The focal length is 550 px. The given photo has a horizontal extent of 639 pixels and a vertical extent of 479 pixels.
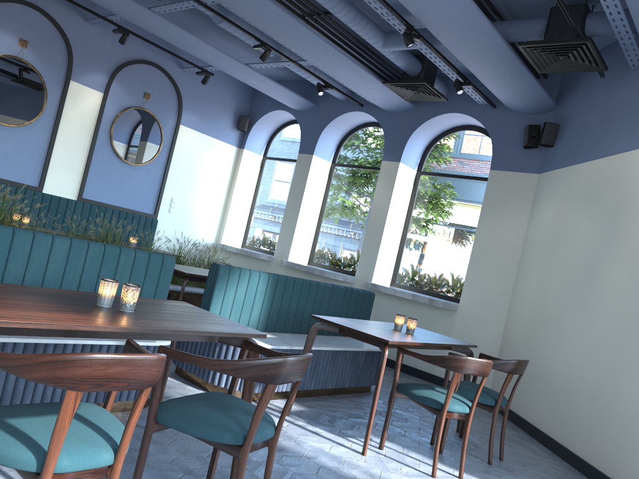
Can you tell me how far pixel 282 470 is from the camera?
9.95ft

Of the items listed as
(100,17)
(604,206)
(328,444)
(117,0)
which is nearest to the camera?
(328,444)

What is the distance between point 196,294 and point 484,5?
4276 millimetres

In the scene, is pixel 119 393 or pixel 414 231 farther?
pixel 414 231

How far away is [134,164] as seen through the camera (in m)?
8.17

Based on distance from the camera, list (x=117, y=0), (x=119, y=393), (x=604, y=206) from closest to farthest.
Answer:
(x=119, y=393) → (x=604, y=206) → (x=117, y=0)

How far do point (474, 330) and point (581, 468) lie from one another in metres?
2.27

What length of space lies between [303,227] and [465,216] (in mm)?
2564

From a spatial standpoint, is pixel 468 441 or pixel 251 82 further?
pixel 251 82

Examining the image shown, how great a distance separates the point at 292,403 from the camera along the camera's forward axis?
4.05 meters

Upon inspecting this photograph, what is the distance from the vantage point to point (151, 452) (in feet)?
9.39

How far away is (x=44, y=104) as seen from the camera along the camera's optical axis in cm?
709

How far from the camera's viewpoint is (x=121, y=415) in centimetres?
327

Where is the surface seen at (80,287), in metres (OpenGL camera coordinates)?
(-1.46, -0.29, -3.40)

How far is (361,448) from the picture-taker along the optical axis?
370 centimetres

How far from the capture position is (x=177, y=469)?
2.74 metres

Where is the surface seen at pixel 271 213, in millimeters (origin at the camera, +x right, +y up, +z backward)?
(-841, 450, -9625)

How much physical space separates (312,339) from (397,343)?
26.5 inches

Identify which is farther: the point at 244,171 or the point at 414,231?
the point at 244,171

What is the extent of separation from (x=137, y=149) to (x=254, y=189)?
2.37m

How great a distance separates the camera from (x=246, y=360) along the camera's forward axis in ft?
6.78

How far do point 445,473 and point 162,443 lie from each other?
1834 mm

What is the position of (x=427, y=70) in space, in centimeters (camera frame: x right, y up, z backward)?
(131, 205, -671)
